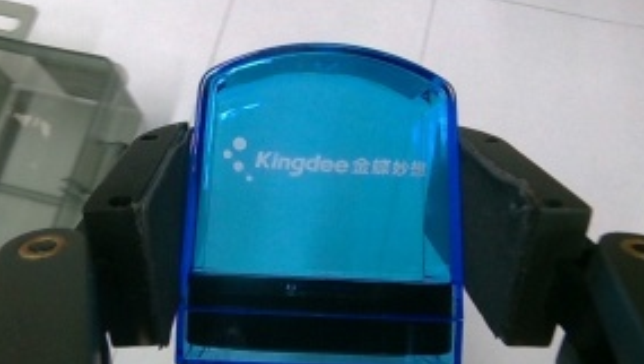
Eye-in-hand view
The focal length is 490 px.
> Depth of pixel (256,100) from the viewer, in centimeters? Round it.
9 cm
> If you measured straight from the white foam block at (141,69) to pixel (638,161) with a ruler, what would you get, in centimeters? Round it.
white foam block not visible
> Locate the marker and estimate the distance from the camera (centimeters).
not in the image
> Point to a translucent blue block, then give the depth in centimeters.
(326,211), 9 cm
